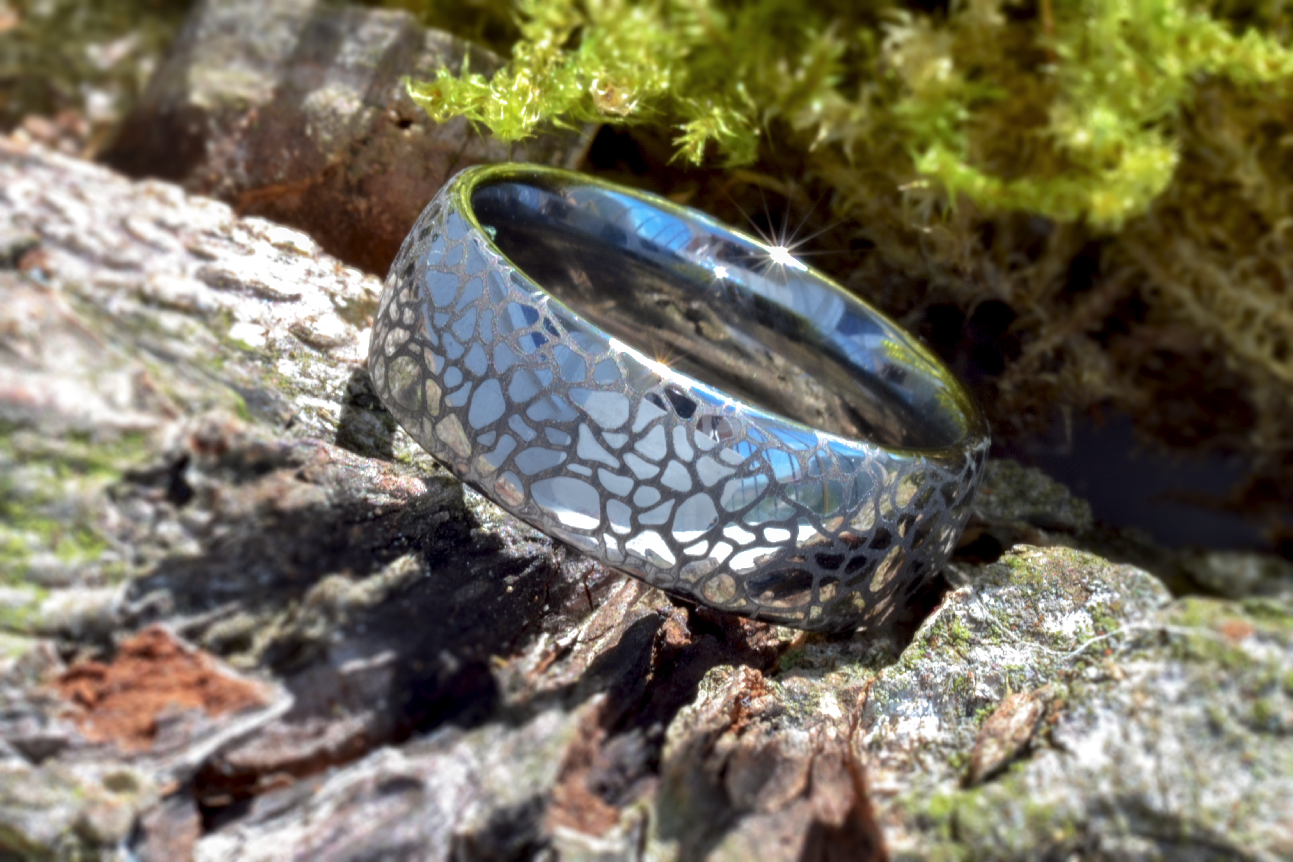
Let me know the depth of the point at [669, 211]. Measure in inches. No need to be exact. Close to 2 inches.
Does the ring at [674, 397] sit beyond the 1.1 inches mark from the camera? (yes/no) yes
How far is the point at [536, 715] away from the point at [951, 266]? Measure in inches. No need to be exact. Best guess: 1 inch.
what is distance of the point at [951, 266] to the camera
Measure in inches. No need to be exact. 2 inches, roughly.
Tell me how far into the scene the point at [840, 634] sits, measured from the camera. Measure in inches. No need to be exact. Around 2 inches.
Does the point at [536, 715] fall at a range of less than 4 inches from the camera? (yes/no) yes
